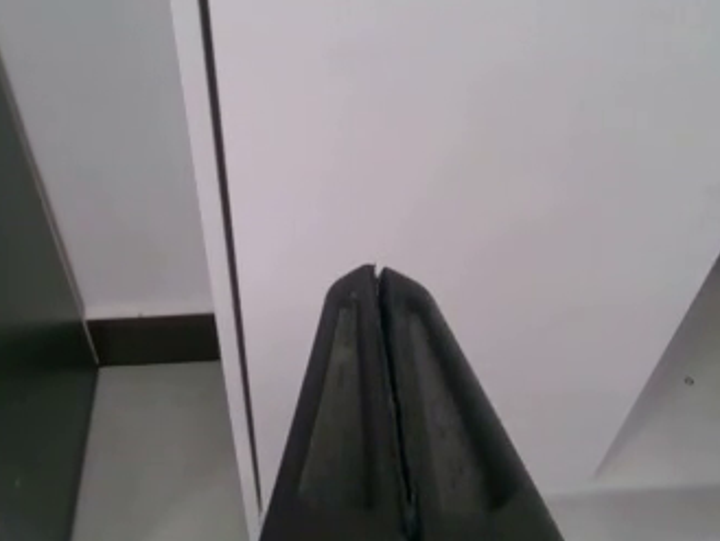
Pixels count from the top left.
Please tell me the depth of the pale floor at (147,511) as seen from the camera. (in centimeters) 62.9 centimeters
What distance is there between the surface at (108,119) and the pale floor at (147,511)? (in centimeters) 34.6 centimeters
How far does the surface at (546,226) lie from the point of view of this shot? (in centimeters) 34.4 centimeters
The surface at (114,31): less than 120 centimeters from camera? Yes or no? yes
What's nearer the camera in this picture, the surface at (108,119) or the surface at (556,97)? the surface at (556,97)
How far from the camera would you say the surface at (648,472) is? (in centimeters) 54.1 centimeters
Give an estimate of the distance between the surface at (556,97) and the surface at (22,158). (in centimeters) 44.3 centimeters
